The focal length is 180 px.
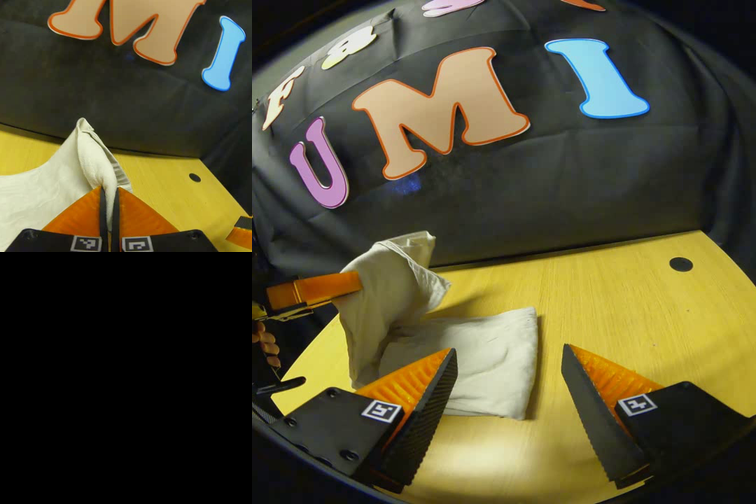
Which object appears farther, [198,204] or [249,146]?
[249,146]

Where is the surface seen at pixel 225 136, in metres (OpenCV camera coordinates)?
(0.459, 0.062, 0.733)

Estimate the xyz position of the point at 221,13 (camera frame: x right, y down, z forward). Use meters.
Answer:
(0.317, -0.391, 0.394)

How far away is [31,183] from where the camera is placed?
0.301 metres

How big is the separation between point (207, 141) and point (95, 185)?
667 millimetres

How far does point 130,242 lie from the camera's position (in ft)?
0.228

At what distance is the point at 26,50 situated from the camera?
0.312 m

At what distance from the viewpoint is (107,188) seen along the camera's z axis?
0.458 ft

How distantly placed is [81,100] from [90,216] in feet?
1.215

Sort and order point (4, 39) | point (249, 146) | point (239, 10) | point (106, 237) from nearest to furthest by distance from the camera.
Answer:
point (106, 237)
point (4, 39)
point (239, 10)
point (249, 146)

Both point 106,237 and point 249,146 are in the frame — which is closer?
point 106,237

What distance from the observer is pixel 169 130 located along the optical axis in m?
0.587

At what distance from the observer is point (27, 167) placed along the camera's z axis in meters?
0.355

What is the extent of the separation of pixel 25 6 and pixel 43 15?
51 millimetres

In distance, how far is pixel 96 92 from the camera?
1.412 ft

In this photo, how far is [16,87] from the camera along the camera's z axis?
35.7 cm

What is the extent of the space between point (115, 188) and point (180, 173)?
1.708 ft

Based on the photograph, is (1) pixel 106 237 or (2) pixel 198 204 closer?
(1) pixel 106 237

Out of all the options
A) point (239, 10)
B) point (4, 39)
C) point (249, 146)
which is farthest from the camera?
point (249, 146)

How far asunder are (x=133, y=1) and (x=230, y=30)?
360mm

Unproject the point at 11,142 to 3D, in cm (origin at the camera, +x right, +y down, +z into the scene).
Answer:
(-29.8, 5.5, 39.8)

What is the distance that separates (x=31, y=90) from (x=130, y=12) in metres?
0.314

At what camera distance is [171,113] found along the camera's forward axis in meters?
0.548
